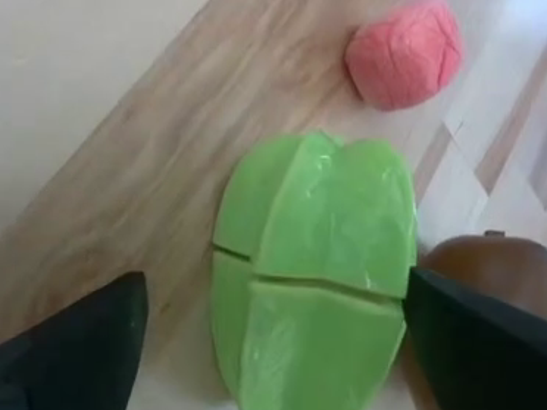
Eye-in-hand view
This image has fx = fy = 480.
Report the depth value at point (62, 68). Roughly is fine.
That's 10 cm.
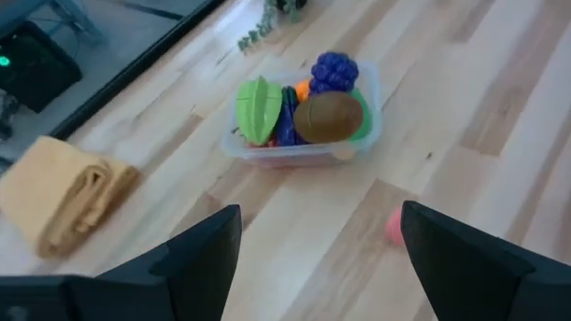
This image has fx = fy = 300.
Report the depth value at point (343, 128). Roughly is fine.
That's 27 cm.
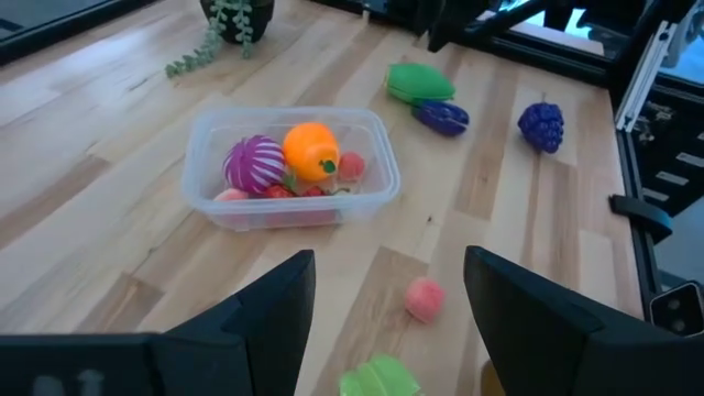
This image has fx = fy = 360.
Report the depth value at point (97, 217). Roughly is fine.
That's 30 cm.
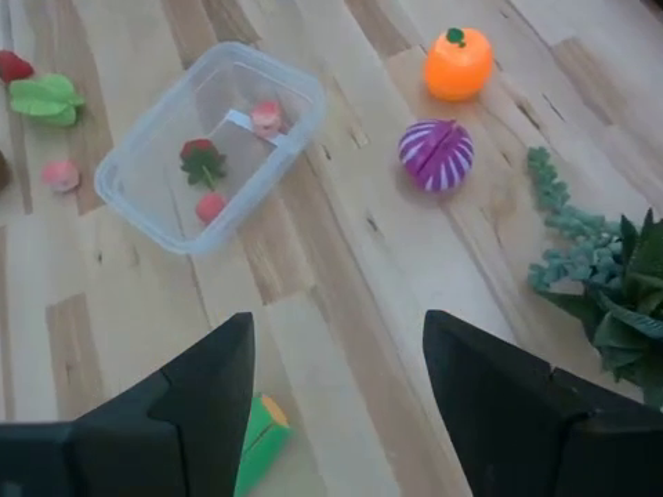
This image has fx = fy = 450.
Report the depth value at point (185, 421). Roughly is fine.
That's 6 cm.
